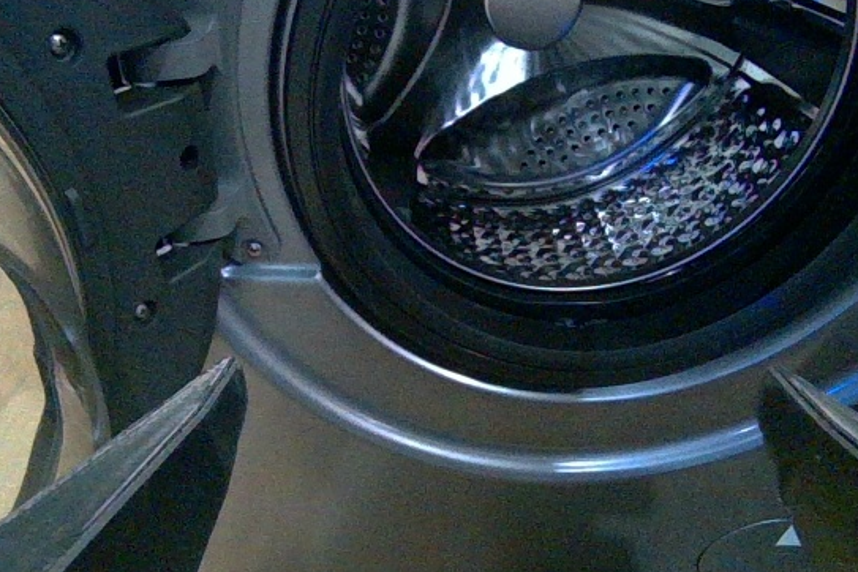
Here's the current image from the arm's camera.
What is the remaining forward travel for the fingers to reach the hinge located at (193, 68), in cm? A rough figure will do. about 22 cm
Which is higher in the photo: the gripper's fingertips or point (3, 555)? the gripper's fingertips
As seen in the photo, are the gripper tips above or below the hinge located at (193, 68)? below
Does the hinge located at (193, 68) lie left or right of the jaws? left
